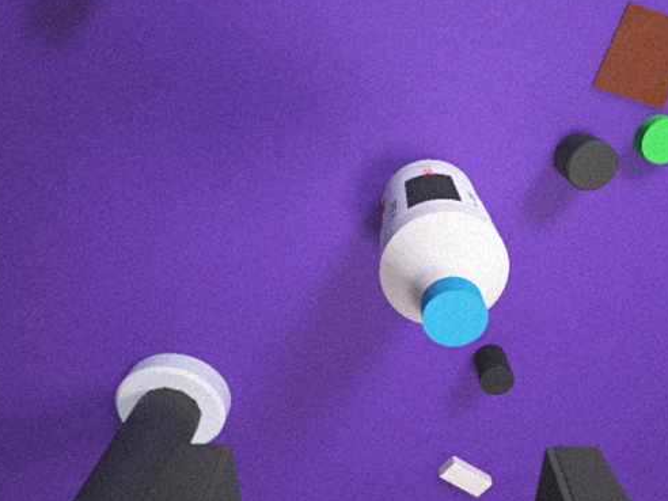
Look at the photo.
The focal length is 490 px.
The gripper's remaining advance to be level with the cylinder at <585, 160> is twenty-four centimetres.
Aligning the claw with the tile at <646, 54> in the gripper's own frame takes sixteen centimetres to the right and six centimetres up.
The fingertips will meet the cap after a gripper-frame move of eighteen centimetres to the right, zero centimetres up and twenty-six centimetres forward.
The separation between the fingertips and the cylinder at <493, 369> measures thirty centimetres.
